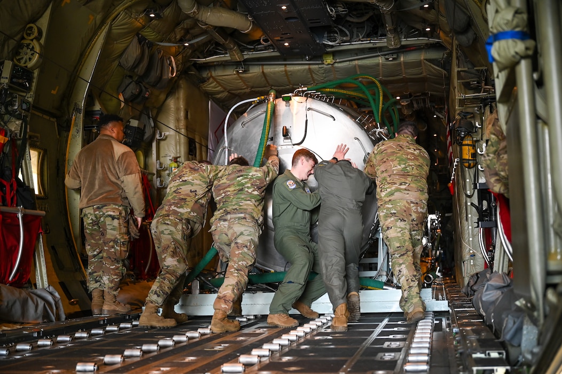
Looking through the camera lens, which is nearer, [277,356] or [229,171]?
[277,356]

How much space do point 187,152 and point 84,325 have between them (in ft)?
12.5

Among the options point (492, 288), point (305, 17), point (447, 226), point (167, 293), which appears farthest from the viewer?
point (447, 226)

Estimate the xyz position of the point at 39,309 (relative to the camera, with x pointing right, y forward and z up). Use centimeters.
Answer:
(-200, 452, -102)

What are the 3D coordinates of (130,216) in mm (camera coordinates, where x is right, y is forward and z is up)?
(-1510, 5449, -297)

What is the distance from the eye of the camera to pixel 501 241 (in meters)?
3.69

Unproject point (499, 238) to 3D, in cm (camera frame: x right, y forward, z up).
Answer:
(166, 413, -39)

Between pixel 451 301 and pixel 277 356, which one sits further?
pixel 451 301

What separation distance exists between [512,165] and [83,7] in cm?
478

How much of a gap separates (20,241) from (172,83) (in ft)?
11.8

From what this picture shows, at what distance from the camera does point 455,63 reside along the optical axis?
598 centimetres

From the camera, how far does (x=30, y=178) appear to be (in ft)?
16.6

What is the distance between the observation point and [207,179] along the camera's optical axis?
201 inches

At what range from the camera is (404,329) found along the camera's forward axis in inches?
157

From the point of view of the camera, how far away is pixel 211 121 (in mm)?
6418

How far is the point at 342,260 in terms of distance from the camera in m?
4.59

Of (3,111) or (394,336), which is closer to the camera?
(394,336)

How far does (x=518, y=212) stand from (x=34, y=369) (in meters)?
2.44

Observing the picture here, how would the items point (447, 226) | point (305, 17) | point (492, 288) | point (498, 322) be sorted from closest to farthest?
point (498, 322), point (492, 288), point (305, 17), point (447, 226)

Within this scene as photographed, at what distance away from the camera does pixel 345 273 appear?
15.6ft

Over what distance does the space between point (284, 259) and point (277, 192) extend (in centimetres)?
84

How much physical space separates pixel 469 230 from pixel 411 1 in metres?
2.61

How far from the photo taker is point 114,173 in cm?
538
